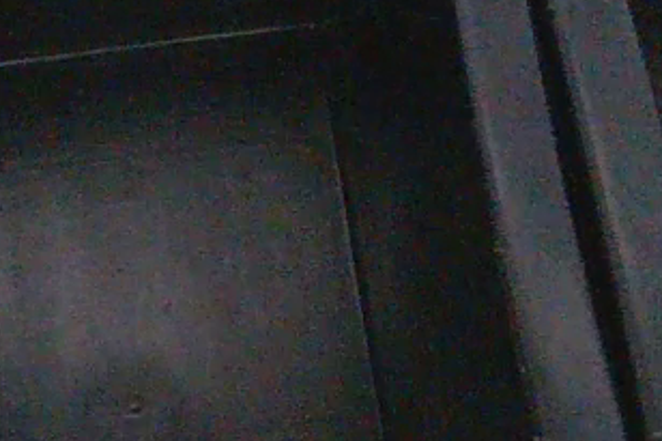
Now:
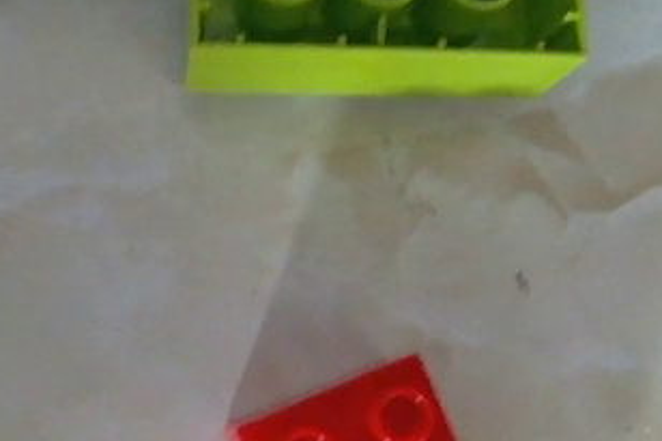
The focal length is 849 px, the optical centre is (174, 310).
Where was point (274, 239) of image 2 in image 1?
out of view
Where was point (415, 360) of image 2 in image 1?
out of view
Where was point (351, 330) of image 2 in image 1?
out of view
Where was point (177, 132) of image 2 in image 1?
out of view
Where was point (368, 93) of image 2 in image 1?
out of view
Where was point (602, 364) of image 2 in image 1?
out of view
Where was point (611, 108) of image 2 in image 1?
out of view
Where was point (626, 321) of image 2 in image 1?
out of view
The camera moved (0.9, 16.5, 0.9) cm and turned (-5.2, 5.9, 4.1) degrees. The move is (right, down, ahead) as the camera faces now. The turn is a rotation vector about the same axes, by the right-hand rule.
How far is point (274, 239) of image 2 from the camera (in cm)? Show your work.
Same point in image 1: out of view, so can't triangulate
Estimated depth ≈ 15.2 cm
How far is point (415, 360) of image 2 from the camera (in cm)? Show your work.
Same point in image 1: out of view, so can't triangulate
Estimated depth ≈ 13.1 cm
